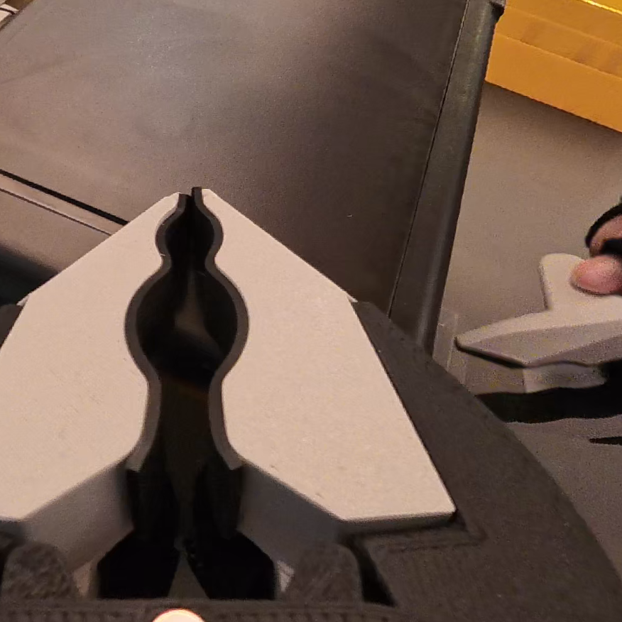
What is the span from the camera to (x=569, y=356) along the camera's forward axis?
0.262 m

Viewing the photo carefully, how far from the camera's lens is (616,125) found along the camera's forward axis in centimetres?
57.7

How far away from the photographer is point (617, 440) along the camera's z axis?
310 millimetres

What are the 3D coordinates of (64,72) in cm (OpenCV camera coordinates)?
(-7.9, -7.6, 16.2)

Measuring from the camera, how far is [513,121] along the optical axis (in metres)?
0.559

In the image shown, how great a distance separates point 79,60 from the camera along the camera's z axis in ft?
0.544

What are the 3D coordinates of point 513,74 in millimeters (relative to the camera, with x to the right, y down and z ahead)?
(179, -225, 560)

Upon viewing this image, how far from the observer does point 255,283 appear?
0.330 ft

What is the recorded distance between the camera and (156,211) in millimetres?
116

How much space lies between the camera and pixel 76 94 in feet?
0.521

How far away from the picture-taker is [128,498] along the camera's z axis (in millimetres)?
72

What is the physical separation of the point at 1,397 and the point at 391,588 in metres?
0.053

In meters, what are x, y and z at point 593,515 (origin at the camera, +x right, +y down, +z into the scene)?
(0.155, 0.113, 0.390)
